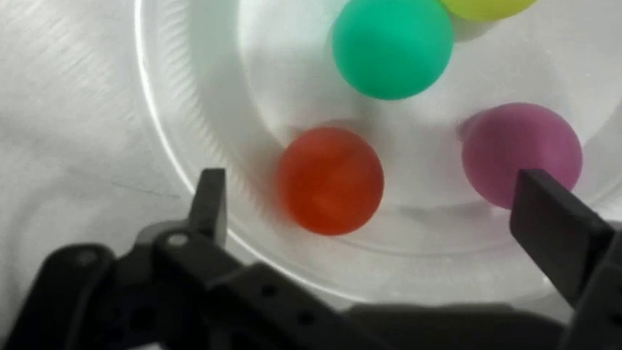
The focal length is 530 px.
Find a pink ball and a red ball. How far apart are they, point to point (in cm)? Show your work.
Pink ball: pixel (515, 153), depth ≈ 18.0 cm
Red ball: pixel (331, 180), depth ≈ 18.8 cm
Offset in the image plane ≈ 6.2 cm
Depth offset = 18.8 - 18.0 = 0.8 cm
Total distance = √(offset in the image plane² + depth offset²) = √(6.2² + 0.8²) = 6.3 cm
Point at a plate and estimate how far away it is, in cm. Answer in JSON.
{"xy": [175, 1], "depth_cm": 17.8}
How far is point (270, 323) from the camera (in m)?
0.084
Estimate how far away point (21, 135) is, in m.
0.213
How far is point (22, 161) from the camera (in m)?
0.217
